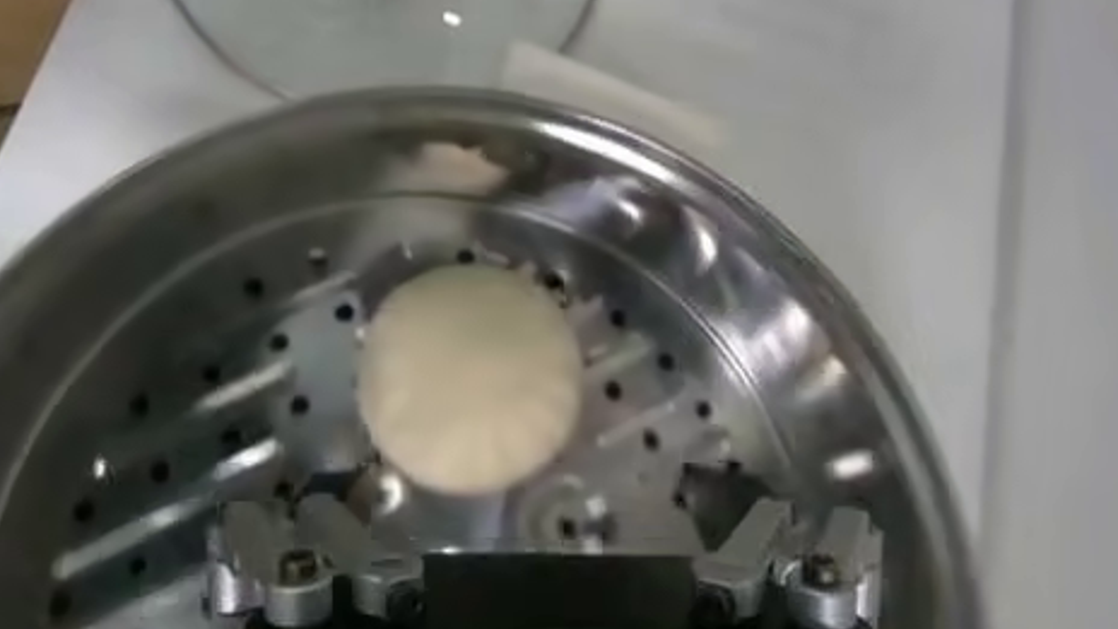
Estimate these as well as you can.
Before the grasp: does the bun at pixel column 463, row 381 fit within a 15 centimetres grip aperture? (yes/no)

yes

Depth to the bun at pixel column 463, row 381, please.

Roughly 24.3 centimetres from the viewpoint.

